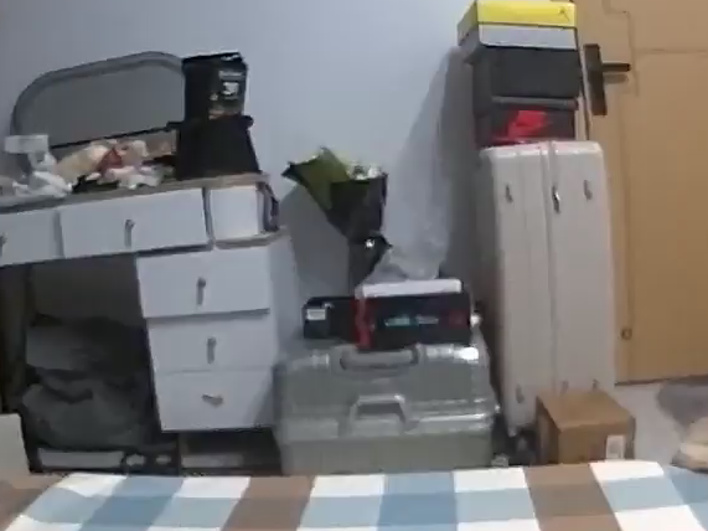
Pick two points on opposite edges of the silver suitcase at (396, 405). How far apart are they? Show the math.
Real span ≈ 46.2 cm
Opposite edges: (278, 412), (494, 400)
Span in pixels = √((494 − 278)² + (412 − 400)²) = 216 px
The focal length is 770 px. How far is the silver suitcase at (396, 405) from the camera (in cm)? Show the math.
Distance from the camera = focal length × real span / span in pixels = 770 × 46.2 / 216 = 164.7 cm
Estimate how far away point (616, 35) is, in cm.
195.9
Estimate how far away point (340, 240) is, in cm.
218.4
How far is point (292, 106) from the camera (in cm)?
218.8
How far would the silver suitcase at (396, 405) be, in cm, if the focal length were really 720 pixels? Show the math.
Distance from the camera = focal length × real span / span in pixels = 720 × 46.2 / 216 = 154.0 cm
